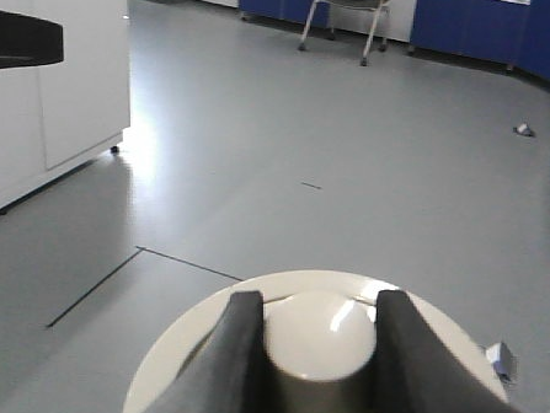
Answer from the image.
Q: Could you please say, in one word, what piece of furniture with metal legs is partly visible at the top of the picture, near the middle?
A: Chair
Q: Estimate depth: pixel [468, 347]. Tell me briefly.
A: Close to 0.14 m.
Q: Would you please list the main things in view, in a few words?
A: Gripper, round cream object, chair, white cabinet, blue panels, grey floor
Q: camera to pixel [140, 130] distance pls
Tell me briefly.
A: About 2.87 m.
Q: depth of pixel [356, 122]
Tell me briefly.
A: About 3.24 m from the camera.
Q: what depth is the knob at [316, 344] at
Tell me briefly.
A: 0.12 m, roughly.
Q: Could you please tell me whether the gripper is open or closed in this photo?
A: Closed around something
